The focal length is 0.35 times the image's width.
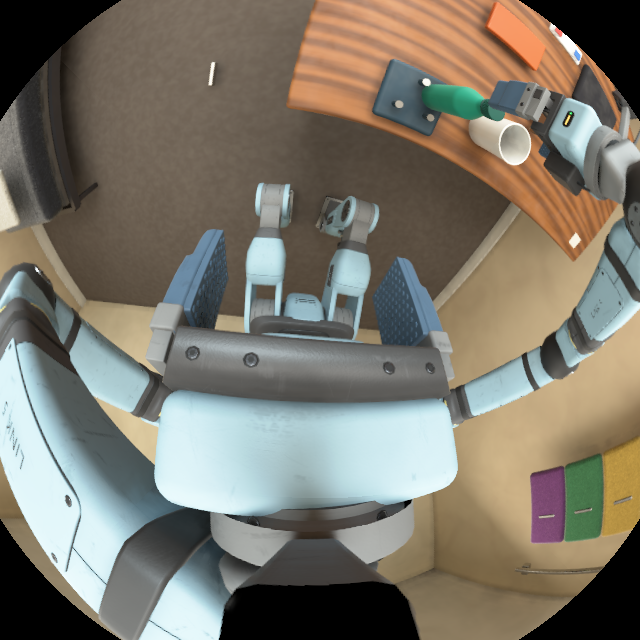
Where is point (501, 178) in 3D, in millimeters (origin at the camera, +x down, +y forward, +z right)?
(-381, 386, 488)

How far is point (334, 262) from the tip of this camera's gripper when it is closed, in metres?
0.725

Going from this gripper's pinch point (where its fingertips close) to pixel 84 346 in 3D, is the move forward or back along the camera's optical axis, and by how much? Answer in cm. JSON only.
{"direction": "forward", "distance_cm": 5.4}

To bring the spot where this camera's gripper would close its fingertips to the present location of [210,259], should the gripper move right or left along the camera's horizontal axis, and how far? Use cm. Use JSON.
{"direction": "left", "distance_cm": 4.2}

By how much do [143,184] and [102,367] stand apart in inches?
55.92

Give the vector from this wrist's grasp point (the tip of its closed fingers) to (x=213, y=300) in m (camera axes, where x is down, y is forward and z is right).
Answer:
(0.021, -0.023, -0.046)

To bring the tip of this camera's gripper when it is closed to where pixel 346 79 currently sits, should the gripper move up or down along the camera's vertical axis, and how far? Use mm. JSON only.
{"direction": "up", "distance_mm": 423}

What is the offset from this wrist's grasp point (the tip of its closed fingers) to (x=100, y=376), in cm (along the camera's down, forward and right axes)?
(11.1, 7.8, -30.2)

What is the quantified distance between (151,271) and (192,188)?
36.61 inches

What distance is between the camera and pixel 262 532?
34 millimetres

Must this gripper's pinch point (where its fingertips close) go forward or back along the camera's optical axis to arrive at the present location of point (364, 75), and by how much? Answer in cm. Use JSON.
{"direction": "forward", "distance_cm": 11.5}

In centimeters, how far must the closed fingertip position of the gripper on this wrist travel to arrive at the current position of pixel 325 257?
152.5

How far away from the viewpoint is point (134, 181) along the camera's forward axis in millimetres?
899

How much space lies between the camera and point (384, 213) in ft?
4.222

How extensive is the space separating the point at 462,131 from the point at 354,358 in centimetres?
58.8

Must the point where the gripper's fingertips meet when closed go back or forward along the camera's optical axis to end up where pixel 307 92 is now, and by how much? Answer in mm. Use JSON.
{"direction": "forward", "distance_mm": 150}

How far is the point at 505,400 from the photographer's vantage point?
0.337m

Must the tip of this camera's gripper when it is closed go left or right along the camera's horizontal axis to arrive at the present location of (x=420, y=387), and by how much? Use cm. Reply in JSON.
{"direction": "right", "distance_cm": 4.0}

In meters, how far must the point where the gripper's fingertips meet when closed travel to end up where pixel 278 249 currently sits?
0.653

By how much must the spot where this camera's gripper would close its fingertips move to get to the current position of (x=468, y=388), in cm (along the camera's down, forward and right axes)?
(18.5, 29.2, 34.1)
